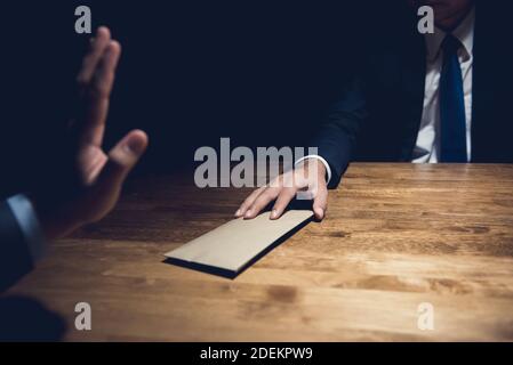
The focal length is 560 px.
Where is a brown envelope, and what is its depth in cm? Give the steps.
Pixel: (238, 242)
Opposite edges: (170, 262), (312, 216)
Apparent size = √((312 − 170)² + (262 − 216)²) = 149 px
Physical size ≈ 19.6 cm
Depth = focal length × physical size / apparent size = 560 × 19.6 / 149 = 73.7 cm
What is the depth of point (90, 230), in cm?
81.2
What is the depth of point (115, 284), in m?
0.655
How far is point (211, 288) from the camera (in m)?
0.643
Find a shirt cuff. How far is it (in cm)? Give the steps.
Pixel: (29, 225)
Opposite edges: (16, 195), (41, 257)
Apparent size = √((41 − 16)² + (257 − 195)²) = 67 px
Physical size ≈ 7.1 cm
Depth = focal length × physical size / apparent size = 560 × 7.1 / 67 = 59.3 cm
